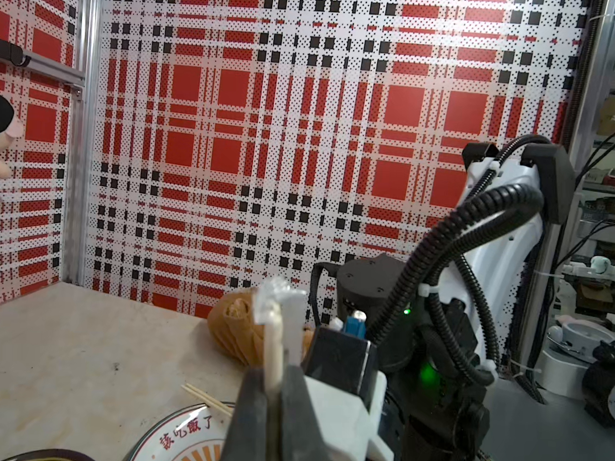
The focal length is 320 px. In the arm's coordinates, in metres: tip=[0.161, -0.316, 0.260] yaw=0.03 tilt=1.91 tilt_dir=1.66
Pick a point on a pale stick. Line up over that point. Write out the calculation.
Pale stick: pixel (273, 350)
Going straight down, the gripper lands at: (271, 384)
Offset right in the picture ≈ -0.001 m
Offset up in the picture ≈ -0.011 m (as if seen from straight overhead; perspective puts the point's pixel above the landing spot)
Picture right, in the arm's axes = (cos(yaw), sin(yaw)) = (cos(0.03), sin(0.03)) = (1.000, 0.030)
Picture up, in the arm's axes = (-sin(yaw), cos(yaw)) = (-0.030, 1.000)
Move = offset right * picture right + offset up * picture up = -0.001 * (1.000, 0.030) + (-0.011) * (-0.030, 1.000) = (-0.001, -0.011) m
Target = tip + move = (0.161, -0.316) + (-0.001, -0.011) = (0.160, -0.327) m
Distance to move = sqrt((-0.001)^2 + (-0.011)^2) = 0.011 m
Lined up before moving (within 0.02 m)? 0.011 < 0.02, so yes
